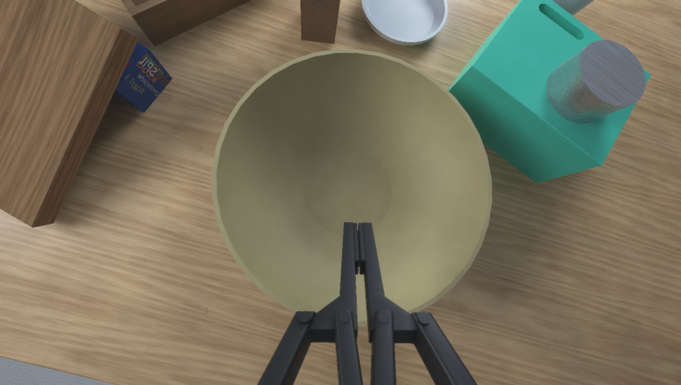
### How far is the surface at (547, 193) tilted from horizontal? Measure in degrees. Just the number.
0

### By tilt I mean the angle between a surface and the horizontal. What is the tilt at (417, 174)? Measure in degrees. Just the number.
31

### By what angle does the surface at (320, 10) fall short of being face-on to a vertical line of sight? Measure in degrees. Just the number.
90

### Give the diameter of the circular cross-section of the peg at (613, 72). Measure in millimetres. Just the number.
49

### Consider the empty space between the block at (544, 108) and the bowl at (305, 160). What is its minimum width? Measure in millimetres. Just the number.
25

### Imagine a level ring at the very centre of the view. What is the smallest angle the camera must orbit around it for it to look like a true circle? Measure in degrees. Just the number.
13

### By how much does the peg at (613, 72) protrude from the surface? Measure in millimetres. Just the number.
27

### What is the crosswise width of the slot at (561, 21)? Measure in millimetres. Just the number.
10

